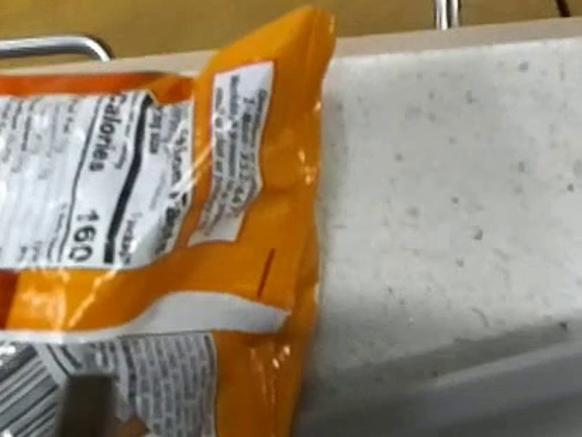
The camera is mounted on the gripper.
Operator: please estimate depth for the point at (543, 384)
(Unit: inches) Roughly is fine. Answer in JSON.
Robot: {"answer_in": 9}
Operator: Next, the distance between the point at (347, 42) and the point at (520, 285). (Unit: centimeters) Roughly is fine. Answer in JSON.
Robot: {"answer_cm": 7}
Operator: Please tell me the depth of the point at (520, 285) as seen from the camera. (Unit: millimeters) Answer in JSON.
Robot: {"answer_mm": 248}
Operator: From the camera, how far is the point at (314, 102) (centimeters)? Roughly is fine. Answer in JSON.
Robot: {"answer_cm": 23}
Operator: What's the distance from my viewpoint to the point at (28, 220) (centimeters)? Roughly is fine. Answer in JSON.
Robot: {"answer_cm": 22}
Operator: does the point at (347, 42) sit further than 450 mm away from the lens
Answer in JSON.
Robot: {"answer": false}
